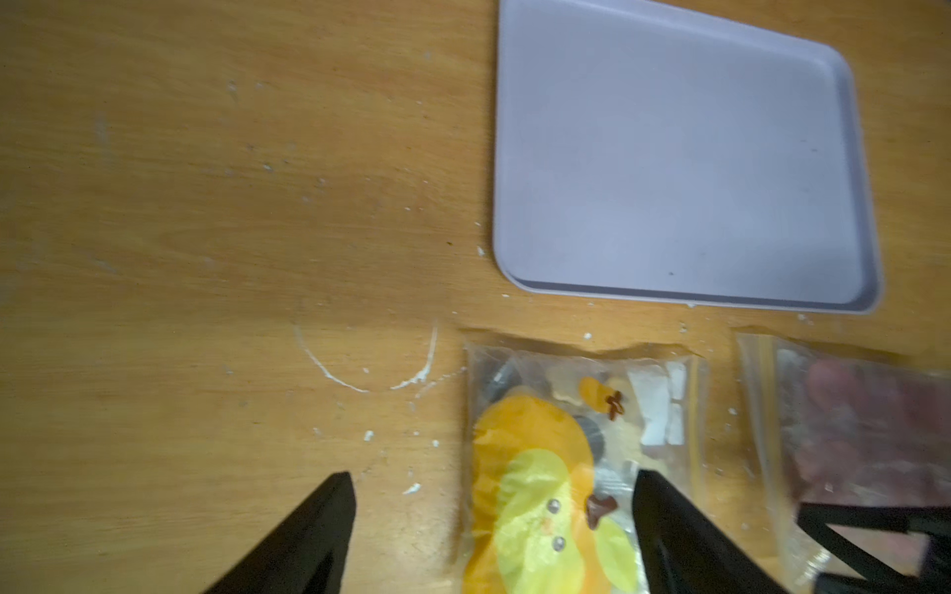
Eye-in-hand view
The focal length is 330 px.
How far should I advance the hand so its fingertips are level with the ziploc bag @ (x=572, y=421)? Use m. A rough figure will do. 0.10
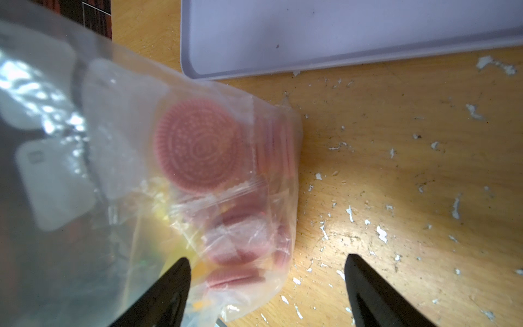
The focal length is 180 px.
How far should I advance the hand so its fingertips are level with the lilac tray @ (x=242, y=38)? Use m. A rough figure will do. 0.17
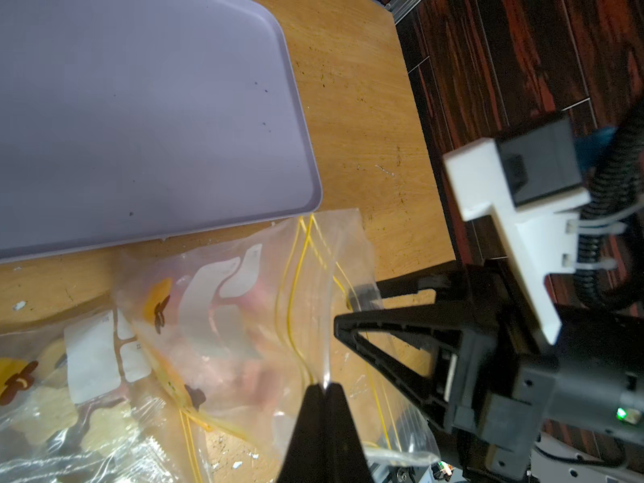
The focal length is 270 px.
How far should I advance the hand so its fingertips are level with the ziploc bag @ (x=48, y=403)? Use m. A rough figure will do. 0.05
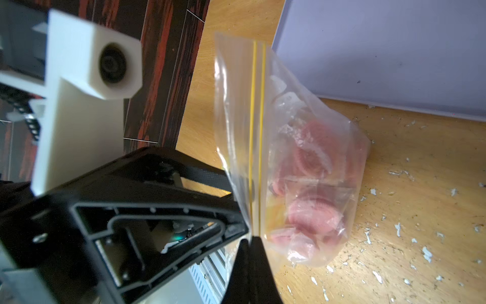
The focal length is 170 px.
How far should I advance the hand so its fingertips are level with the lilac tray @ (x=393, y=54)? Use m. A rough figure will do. 0.15
